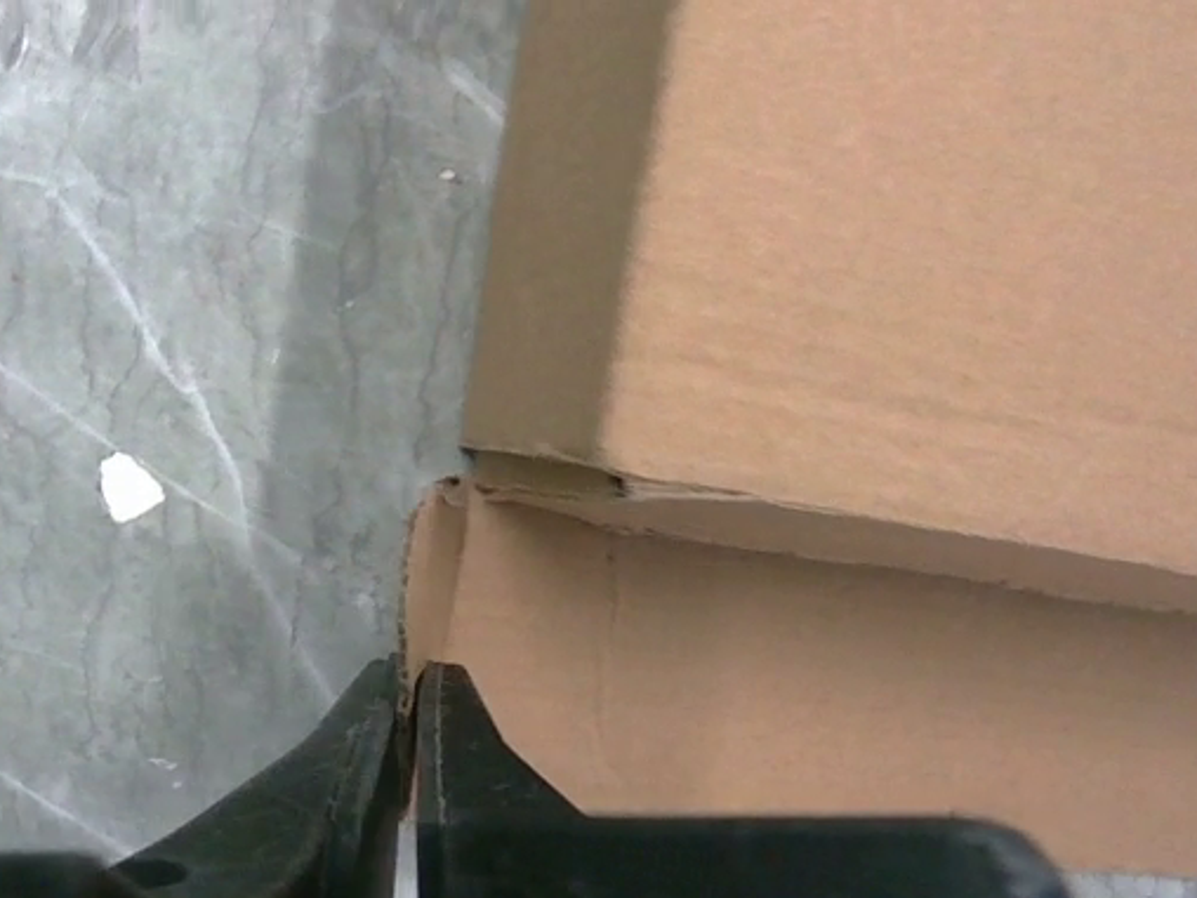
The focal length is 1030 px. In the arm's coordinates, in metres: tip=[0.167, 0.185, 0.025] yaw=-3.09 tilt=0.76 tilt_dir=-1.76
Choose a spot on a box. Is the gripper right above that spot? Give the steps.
Box: at (931, 529)
Spot straight below the gripper: (393, 657)
Error right in the picture: about 0.050 m
Error up in the picture: about 0.027 m
Picture right, in the arm's axes = (cos(yaw), sin(yaw)) = (cos(-3.09), sin(-3.09)) = (-0.999, -0.052)
Picture up, in the arm's axes = (-sin(yaw), cos(yaw)) = (0.052, -0.999)
Move = error right * picture right + error up * picture up = 0.050 * (-0.999, -0.052) + 0.027 * (0.052, -0.999) = (-0.049, -0.030) m
Goal = tip + move = (0.167, 0.185) + (-0.049, -0.030) = (0.118, 0.155) m
Distance to move = sqrt((-0.049)^2 + (-0.030)^2) = 0.057 m
Lined up (within 0.02 m)? 0.057 >= 0.02, so no
